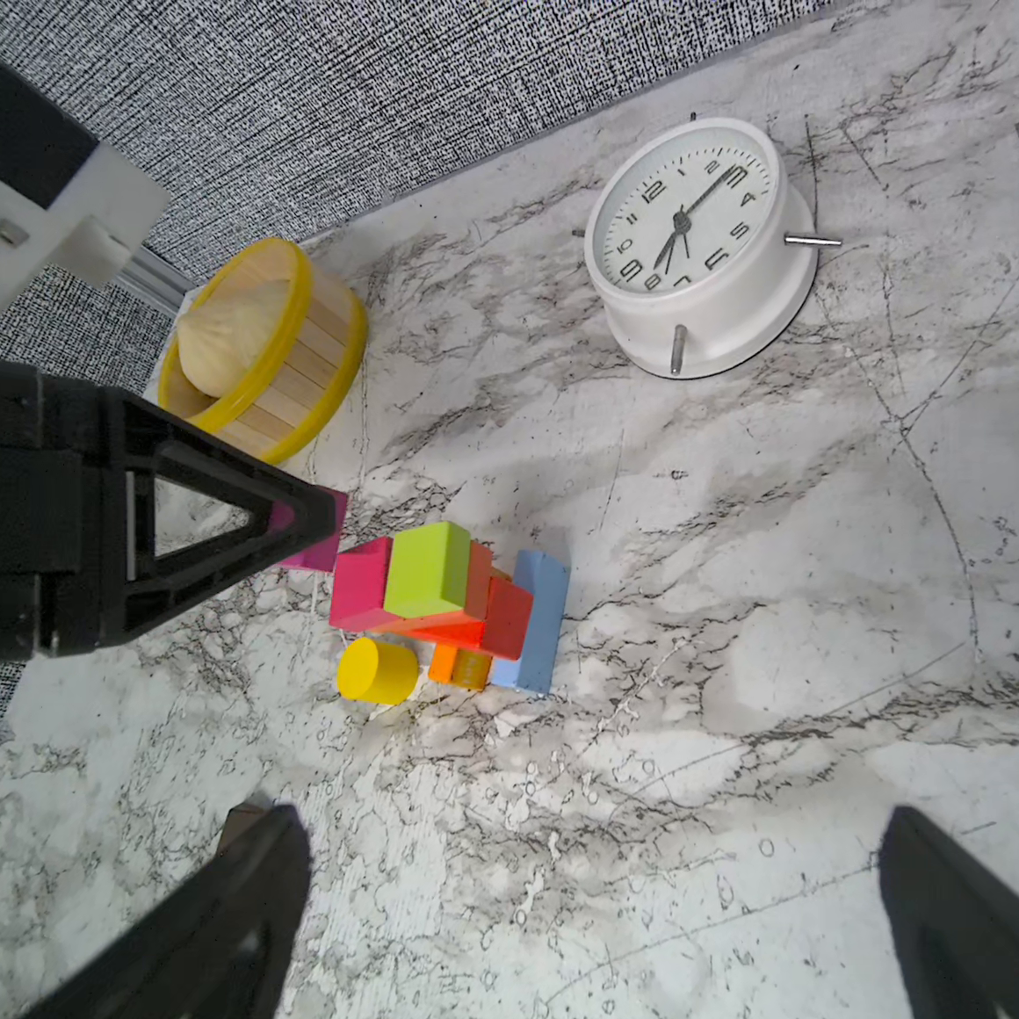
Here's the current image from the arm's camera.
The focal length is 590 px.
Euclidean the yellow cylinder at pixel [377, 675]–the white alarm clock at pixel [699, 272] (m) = 0.25
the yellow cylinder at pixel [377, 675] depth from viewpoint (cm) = 30
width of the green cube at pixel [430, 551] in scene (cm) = 3
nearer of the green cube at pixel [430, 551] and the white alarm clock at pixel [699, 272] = green cube
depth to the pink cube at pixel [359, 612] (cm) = 24
